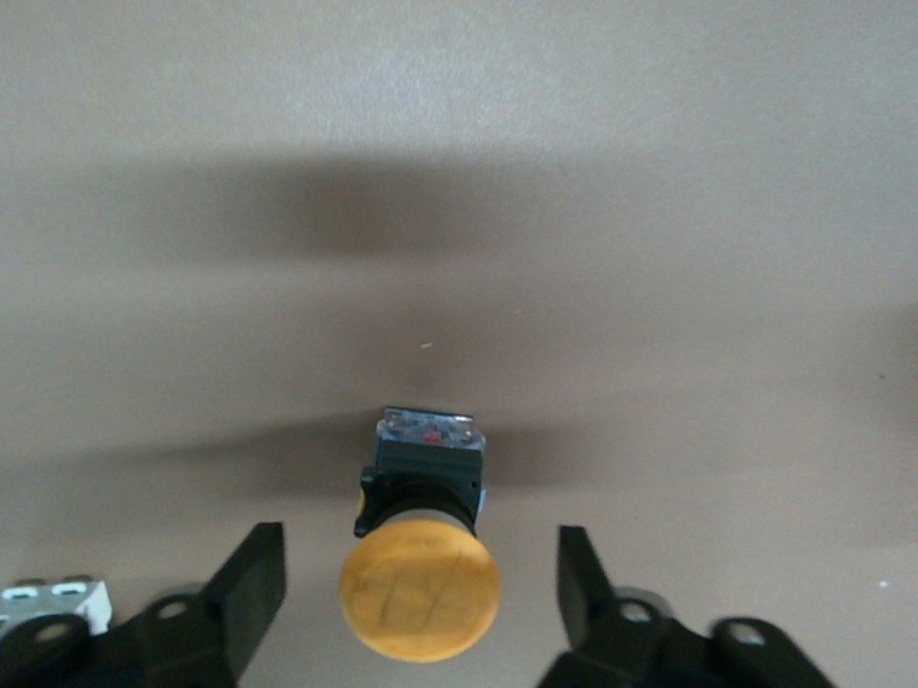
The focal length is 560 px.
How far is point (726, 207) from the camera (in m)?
0.188
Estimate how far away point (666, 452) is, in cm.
21.5
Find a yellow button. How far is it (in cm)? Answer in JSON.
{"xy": [419, 588], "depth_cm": 12.8}
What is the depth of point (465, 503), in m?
0.163
